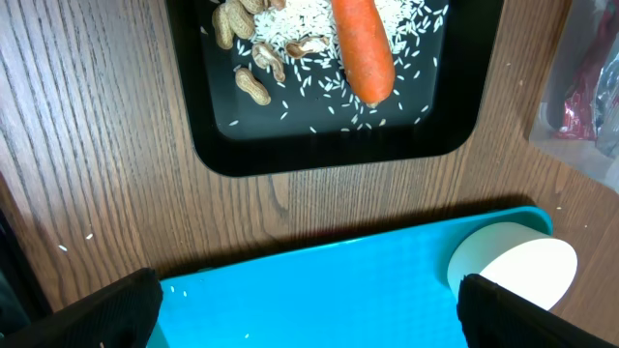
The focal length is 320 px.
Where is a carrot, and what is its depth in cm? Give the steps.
Pixel: (364, 43)
Endpoints: (342, 54), (389, 45)
Span in the image = √((389 - 342)² + (54 - 45)²) = 48 px
Actual span ≈ 2.9 cm
Depth = focal length × actual span / span in the image = 320 × 2.9 / 48 = 19.3 cm
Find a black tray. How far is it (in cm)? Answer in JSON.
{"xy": [269, 145], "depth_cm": 22.9}
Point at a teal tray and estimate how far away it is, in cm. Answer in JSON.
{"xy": [355, 293], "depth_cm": 32.3}
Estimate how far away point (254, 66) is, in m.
0.20
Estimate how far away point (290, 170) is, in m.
0.20
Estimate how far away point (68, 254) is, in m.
0.24
